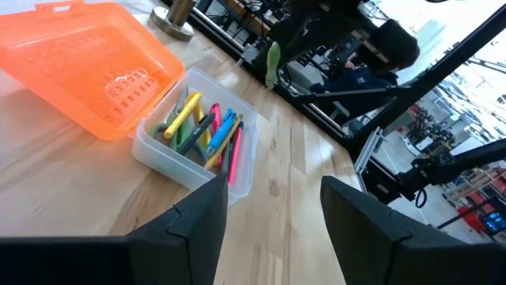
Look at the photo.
To approach the lid at [81, 52] from the side away from the blue pen at [229, 119], do I come in from the left or right, in the camera view?
Answer: left
Leave the leftmost of the two items and take the other. Which one gets taken, the lid at [81, 52] or the blue pen at [229, 119]?
Answer: the blue pen
Using screen coordinates where y increases downward, is the dy needed to move a cursor from the blue pen at [229, 119] to the lid at [81, 52] negative or positive?
Answer: negative
